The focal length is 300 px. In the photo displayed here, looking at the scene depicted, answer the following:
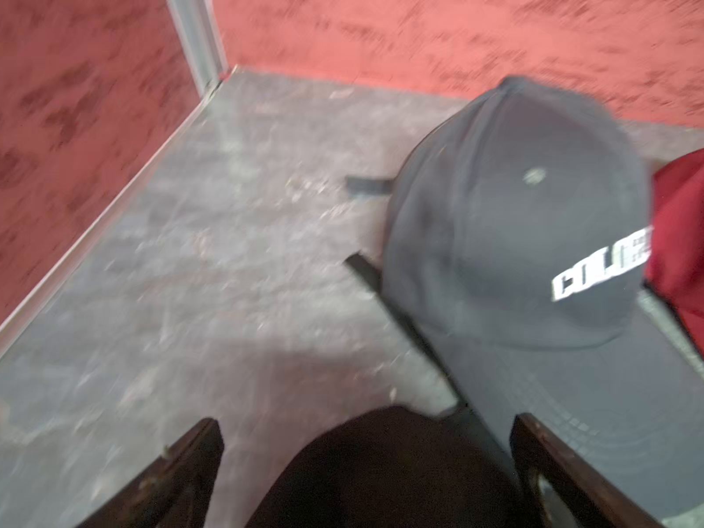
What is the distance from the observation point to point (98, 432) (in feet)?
0.548

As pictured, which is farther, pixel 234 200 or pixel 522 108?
pixel 234 200

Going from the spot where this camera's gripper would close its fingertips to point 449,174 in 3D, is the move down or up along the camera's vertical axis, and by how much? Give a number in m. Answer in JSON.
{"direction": "up", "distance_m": 0.096}

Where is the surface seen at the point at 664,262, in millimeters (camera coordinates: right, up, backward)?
(229, 1, -205)

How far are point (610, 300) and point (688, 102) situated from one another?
0.410 m

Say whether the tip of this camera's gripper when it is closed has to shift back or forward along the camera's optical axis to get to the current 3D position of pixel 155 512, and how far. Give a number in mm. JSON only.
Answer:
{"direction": "back", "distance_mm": 26}

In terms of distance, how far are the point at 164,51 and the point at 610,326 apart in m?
0.512

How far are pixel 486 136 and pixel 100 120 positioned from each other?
1.190 ft

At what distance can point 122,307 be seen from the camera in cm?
20.9

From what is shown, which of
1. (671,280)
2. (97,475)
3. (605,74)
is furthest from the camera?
(605,74)

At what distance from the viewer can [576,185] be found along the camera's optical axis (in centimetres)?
14.5

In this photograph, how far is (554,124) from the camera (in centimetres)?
15.7

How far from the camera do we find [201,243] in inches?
9.44

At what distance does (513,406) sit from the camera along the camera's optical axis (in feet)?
0.517

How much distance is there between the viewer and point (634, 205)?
5.64 inches

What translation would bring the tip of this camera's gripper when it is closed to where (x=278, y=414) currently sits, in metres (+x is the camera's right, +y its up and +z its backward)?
(-0.046, -0.030, -0.076)

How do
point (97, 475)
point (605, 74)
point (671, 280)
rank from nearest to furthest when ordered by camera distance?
point (97, 475) → point (671, 280) → point (605, 74)

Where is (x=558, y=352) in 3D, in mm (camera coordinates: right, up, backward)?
(123, -49, -171)

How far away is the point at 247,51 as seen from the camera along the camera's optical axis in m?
0.420

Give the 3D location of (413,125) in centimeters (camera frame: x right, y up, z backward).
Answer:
(7.4, 15.5, -34.9)

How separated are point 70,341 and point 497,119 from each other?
0.946 feet

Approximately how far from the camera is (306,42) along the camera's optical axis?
0.395 meters

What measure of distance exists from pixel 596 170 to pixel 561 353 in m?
0.098

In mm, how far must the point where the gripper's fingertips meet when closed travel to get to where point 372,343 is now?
101

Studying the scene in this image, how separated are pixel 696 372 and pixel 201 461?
0.284 meters

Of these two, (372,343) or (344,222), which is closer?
(372,343)

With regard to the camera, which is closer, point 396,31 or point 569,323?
point 569,323
